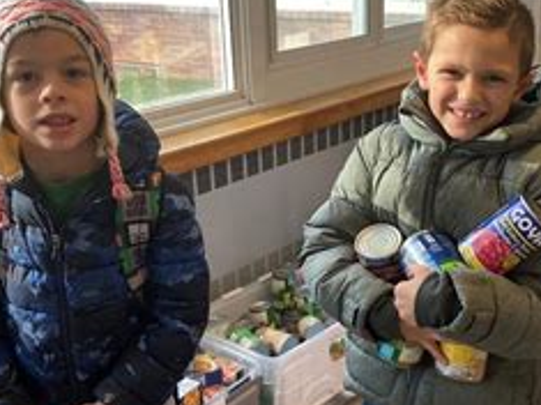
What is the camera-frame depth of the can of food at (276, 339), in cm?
210.6
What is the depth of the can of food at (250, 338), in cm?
211.0
